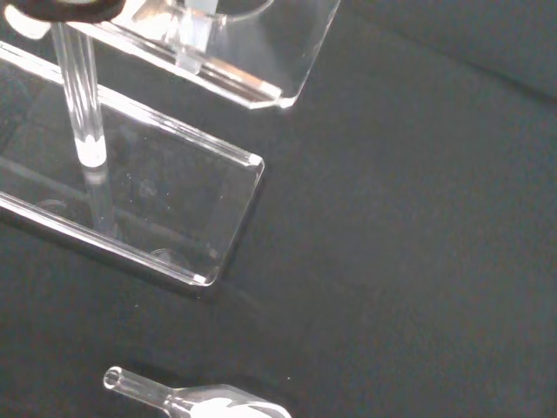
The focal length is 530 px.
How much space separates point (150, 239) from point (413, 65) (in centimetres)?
25.8

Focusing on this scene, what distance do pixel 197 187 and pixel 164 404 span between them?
13.4 cm

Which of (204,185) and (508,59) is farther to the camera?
(508,59)

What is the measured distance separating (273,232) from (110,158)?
0.115 meters

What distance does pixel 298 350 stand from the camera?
326mm

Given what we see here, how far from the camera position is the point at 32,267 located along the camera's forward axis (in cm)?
30.7

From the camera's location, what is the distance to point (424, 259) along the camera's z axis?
372mm

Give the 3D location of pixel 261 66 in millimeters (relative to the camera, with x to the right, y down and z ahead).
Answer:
(-6, -46, 171)

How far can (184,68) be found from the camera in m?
0.171

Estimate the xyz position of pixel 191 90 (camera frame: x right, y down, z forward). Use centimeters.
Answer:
(-6.3, -8.5, 37.8)

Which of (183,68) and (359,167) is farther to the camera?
(359,167)

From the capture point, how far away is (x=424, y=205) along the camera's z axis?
0.389 m

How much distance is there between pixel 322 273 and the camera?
349 mm

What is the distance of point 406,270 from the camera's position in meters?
0.365

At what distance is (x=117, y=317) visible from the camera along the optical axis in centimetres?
30.8

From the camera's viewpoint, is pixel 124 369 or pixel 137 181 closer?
pixel 124 369

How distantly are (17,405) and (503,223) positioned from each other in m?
0.339

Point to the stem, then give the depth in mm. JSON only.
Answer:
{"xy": [80, 96], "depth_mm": 273}
